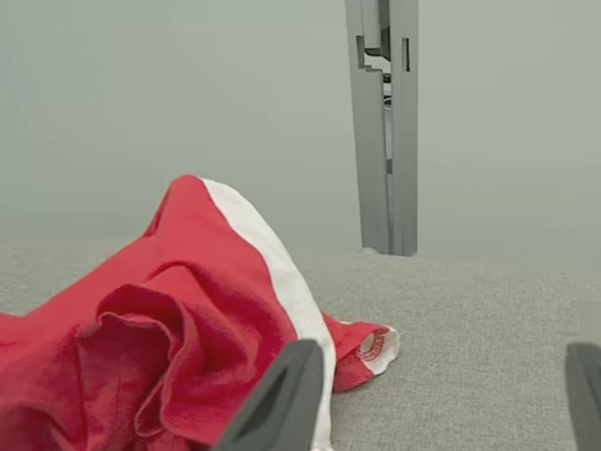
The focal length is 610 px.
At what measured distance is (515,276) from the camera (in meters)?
0.43

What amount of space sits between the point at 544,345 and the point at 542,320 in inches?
1.28

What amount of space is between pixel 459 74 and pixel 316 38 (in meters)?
0.17

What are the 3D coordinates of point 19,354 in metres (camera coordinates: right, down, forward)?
(-0.103, 0.049, 0.245)

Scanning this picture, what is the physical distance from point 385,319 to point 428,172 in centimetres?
41.3

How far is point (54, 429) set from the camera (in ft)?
0.80

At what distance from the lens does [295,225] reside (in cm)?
84.3

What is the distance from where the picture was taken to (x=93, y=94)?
0.87 meters

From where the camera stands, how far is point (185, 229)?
0.999ft

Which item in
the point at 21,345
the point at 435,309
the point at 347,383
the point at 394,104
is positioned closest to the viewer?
the point at 21,345

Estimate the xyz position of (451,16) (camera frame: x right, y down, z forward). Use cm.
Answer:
(16.8, -22.9, 68.8)

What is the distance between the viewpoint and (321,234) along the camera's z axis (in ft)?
2.74

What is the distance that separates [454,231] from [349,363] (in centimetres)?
49.9

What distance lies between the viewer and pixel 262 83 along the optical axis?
31.07 inches

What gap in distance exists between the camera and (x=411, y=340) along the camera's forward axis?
1.153 ft

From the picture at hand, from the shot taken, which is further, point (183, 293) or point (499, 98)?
point (499, 98)

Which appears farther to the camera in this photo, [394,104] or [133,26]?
[133,26]

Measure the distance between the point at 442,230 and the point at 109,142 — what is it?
17.91 inches

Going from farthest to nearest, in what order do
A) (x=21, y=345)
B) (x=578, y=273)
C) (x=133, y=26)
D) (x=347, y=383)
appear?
1. (x=133, y=26)
2. (x=578, y=273)
3. (x=347, y=383)
4. (x=21, y=345)

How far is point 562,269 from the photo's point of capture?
433 mm

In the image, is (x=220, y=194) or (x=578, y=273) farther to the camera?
(x=578, y=273)

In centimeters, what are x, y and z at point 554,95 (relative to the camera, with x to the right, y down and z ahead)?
(28.7, -14.9, 67.5)

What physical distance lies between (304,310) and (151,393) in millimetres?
83
